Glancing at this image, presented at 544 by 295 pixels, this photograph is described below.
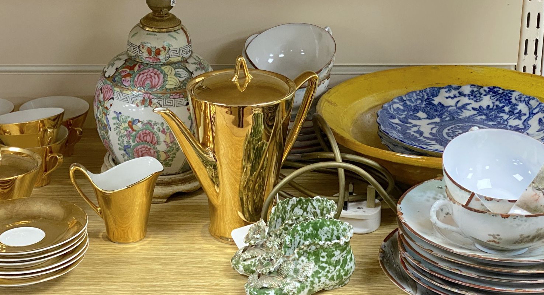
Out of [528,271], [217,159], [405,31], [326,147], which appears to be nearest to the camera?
[528,271]

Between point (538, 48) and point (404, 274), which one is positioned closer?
point (404, 274)

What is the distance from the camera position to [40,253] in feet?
2.38

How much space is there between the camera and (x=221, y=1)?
1082mm

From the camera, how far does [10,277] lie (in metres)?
0.72

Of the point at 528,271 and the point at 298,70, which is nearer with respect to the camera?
the point at 528,271

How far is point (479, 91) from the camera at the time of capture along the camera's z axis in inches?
38.4

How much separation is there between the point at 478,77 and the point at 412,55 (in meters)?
0.12

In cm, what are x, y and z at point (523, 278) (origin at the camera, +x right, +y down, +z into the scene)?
(24, 13, 65)

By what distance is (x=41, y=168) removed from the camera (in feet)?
2.94

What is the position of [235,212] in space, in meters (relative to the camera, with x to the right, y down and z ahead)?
(-0.04, 0.08, 0.82)

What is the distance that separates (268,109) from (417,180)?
0.22m

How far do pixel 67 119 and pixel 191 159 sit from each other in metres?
0.31

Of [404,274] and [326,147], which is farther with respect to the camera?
[326,147]

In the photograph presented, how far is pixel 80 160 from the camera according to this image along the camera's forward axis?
1049 mm

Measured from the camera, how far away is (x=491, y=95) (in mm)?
967

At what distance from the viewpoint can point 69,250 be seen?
74 cm

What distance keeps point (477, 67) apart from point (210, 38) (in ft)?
1.40

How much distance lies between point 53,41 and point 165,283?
543 millimetres

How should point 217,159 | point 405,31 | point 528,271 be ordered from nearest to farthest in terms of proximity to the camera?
point 528,271 → point 217,159 → point 405,31

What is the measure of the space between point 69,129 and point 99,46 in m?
0.16

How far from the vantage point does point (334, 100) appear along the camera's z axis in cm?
99

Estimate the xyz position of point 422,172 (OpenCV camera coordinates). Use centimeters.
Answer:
(18, 3, 83)
